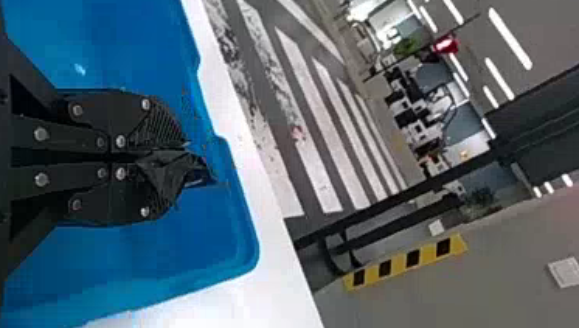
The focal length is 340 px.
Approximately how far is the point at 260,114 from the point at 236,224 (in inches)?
85.33

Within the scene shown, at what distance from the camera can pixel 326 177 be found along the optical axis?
2893 millimetres

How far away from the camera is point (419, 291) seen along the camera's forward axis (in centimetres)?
201.3

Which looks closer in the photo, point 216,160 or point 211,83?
point 216,160

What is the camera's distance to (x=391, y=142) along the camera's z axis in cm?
706.4

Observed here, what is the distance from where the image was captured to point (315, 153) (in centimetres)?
293.5

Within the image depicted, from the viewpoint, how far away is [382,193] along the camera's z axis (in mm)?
4357

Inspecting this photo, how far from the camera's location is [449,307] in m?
1.922

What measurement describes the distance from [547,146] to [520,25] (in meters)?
4.846

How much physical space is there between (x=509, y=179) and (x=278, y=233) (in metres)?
13.181

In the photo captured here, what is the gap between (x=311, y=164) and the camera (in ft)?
8.970

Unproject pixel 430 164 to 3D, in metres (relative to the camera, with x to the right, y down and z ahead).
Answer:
(3.659, -0.002, 8.677)

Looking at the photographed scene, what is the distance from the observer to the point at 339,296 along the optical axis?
83.71 inches

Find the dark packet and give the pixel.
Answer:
(199,174)

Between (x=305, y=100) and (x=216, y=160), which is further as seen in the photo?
(x=305, y=100)

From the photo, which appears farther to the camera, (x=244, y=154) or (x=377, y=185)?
(x=377, y=185)

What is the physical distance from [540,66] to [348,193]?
408.9 centimetres

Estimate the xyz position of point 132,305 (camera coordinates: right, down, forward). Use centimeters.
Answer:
(-8.3, 7.5, 18.0)
